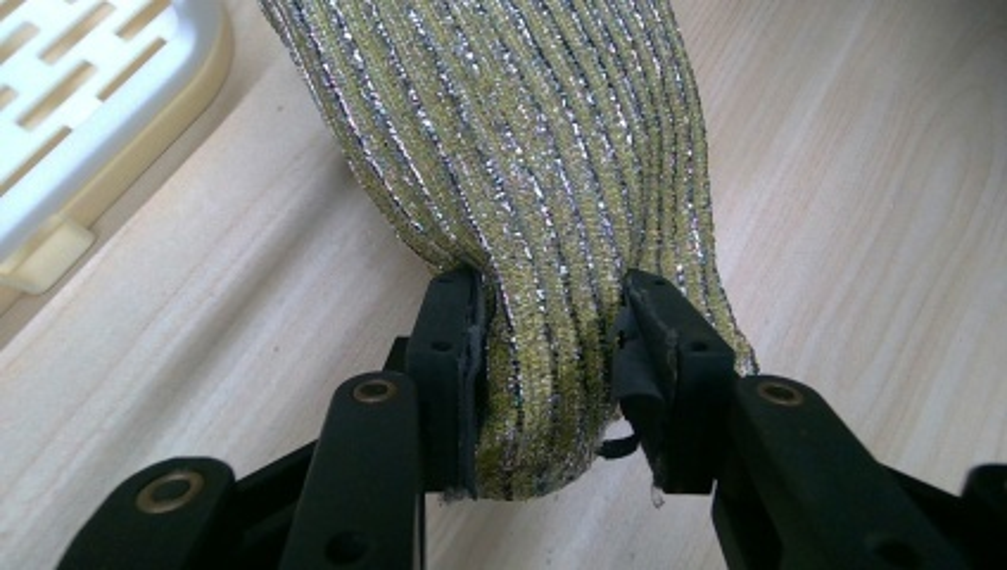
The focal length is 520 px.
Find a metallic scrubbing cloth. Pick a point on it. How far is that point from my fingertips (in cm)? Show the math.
Where the fingertips would meet: at (547, 319), depth ≈ 11.4 cm
Metallic scrubbing cloth: at (511, 112), depth ≈ 8.7 cm
Ahead = object depth - fingertip depth = 8.7 - 11.4 = -2.7 cm
Right of the fingertips ≈ -0.8 cm
Down from the fingertips ≈ -3.7 cm
Straight-line distance = √(ahead² + right² + down²) = √((-2.7)² + (-0.8)² + (-3.7)²) = 4.6 cm
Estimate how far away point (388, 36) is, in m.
0.085
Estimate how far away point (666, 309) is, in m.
0.082
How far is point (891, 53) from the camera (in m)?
0.179
